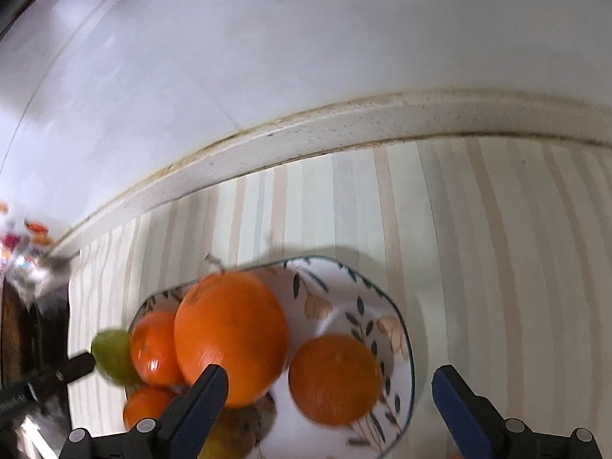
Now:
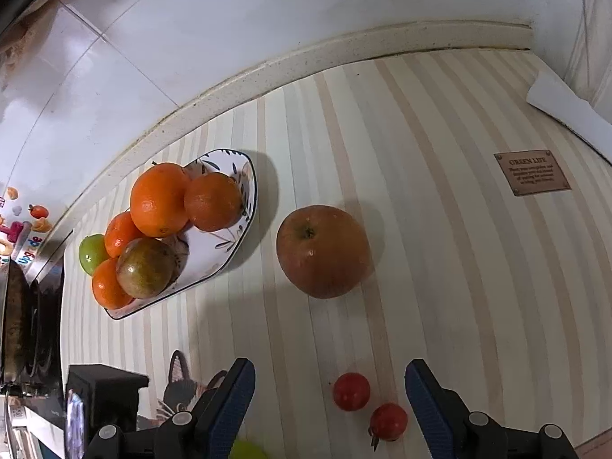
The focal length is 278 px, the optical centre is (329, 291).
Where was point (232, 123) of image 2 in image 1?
[332, 183]
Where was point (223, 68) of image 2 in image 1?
[329, 86]
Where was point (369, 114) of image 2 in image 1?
[547, 254]
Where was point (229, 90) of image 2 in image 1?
[333, 125]
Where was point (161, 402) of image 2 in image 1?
out of view
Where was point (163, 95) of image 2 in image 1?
[218, 109]
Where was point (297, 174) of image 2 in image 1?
[455, 338]
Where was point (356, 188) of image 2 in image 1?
[524, 381]
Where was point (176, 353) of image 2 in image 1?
out of view
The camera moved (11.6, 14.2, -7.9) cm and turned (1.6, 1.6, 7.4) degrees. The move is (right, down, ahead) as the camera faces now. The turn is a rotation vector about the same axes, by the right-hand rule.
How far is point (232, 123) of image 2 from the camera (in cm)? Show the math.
In image 1: (332, 183)
Lens distortion: too large to triangulate
Depth by eye ≈ 30.7 cm
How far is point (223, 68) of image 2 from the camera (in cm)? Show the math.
In image 1: (329, 86)
Lens distortion: too large to triangulate
Depth by eye ≈ 25.6 cm
